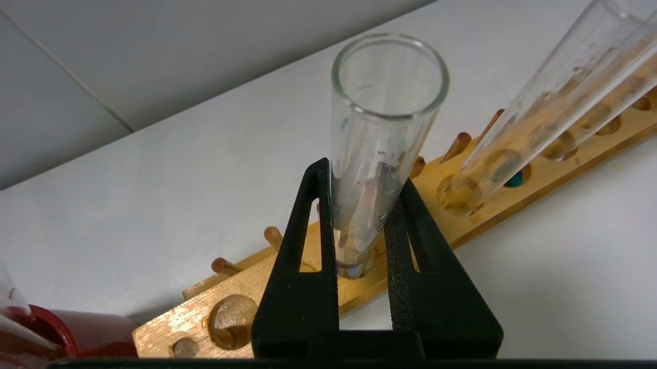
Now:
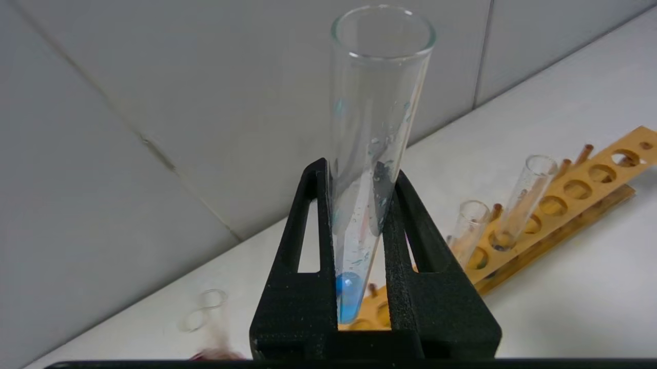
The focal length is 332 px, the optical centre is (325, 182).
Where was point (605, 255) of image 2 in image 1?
[654, 185]
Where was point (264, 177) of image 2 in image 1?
[158, 15]
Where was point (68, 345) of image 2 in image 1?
out of view
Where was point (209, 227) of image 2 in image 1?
[64, 97]
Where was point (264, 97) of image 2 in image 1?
out of view
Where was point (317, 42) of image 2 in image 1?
out of view
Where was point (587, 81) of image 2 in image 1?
out of view
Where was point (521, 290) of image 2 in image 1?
[537, 225]
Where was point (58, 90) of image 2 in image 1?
out of view
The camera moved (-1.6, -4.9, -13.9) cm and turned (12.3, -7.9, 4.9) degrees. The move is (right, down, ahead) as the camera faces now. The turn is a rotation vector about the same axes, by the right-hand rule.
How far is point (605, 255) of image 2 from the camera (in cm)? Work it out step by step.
Match in image 1: (654, 185)
Lens distortion: small
With the camera's turn undone = (654, 185) rotated by (-12.3, 7.9, -4.9) degrees = (769, 228)
Parallax in x = 769 - 605 = 164 px
Pixels from centre = 769 - 325 = 444 px
Depth = (focal length * move right - pixels from centre * move ahead) / parallax = (332 * (-1.6) - 444 * (-13.9)) / 164 = (-531.2 - (-6171.6)) / 164 = 5640.4 / 164 = 34.4 cm
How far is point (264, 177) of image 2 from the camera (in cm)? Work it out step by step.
Match in image 1: (158, 15)
Lens distortion: small
With the camera's turn undone = (158, 15) rotated by (-12.3, 7.9, -4.9) degrees = (213, 114)
Parallax in y = 114 - 177 = -63 px
Pixels from centre = 114 - 182 = -68 px
Depth = (focal length * move down - pixels from centre * move ahead) / parallax = (332 * (-4.9) - (-68) * (-13.9)) / (-63) = (-1626.8 - 945.2) / (-63) = -2572 / (-63) = 40.8 cm
